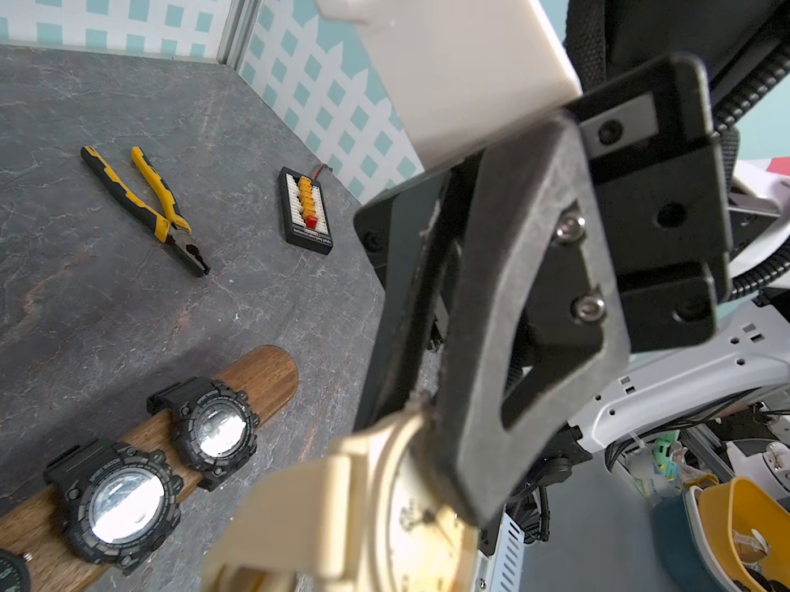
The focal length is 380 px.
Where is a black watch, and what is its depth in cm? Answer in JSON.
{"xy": [214, 437], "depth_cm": 24.1}
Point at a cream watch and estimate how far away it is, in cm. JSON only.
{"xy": [346, 520], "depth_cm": 5.4}
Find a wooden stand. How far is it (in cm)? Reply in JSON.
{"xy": [263, 374], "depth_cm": 29.9}
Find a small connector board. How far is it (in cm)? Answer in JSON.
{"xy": [301, 192], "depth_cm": 58.3}
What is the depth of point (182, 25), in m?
0.63
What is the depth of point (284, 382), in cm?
31.1
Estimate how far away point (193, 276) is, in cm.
41.4
